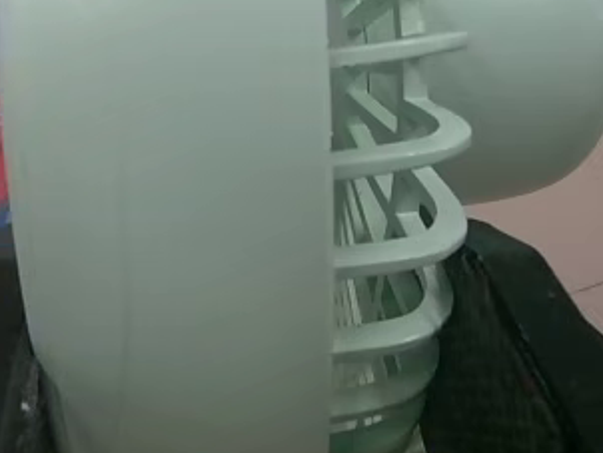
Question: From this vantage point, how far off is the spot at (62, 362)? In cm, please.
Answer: 6.2

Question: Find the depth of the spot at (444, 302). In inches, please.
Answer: 3.0

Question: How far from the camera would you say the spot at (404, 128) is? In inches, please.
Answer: 2.8

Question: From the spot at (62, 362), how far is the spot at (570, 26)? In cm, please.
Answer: 8.3

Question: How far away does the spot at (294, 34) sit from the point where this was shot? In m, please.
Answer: 0.058

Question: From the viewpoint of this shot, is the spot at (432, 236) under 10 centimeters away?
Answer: Yes.

